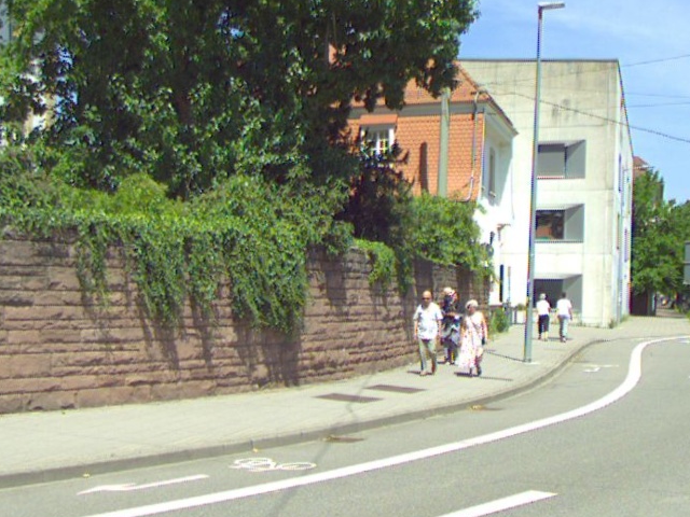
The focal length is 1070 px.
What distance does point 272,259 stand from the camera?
16.7m

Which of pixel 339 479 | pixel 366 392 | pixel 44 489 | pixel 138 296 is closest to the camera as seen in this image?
pixel 44 489

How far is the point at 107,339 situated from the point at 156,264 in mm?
1254

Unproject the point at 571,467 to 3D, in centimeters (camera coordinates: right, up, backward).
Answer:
(213, -192, -1036)

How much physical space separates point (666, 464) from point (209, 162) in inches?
531

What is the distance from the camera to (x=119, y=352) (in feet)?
46.4

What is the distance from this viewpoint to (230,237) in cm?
1601

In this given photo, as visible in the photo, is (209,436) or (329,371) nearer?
(209,436)

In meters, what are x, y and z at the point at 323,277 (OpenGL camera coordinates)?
(-0.39, -0.32, -18.84)

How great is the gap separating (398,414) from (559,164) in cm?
4583

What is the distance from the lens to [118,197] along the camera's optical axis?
14.7 m

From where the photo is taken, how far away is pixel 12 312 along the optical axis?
504 inches

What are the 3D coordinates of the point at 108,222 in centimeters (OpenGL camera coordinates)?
(-313, 46, -1393)

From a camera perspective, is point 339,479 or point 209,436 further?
point 209,436

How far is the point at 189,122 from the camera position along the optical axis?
23.0 metres

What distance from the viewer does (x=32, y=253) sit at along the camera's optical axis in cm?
1302

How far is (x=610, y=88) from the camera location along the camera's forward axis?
2302 inches

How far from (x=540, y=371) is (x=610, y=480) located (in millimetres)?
13553

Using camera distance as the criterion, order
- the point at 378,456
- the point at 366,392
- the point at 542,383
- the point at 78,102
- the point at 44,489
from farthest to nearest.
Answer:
the point at 78,102 → the point at 542,383 → the point at 366,392 → the point at 378,456 → the point at 44,489

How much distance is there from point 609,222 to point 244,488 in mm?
51343

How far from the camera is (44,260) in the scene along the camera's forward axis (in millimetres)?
13160

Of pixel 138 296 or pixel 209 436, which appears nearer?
pixel 209 436

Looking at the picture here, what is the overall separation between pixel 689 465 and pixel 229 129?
45.6 ft
